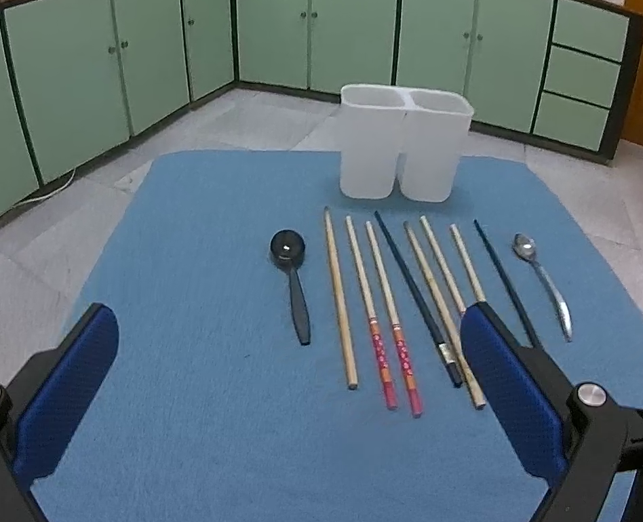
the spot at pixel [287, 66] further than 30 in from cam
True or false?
True
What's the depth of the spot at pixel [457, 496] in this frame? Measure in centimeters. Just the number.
23.7
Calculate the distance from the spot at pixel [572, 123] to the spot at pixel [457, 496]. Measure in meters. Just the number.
1.970
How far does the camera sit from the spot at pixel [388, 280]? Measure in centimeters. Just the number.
39.1
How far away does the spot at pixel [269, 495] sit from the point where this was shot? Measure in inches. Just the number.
9.4
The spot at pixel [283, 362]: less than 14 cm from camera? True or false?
False
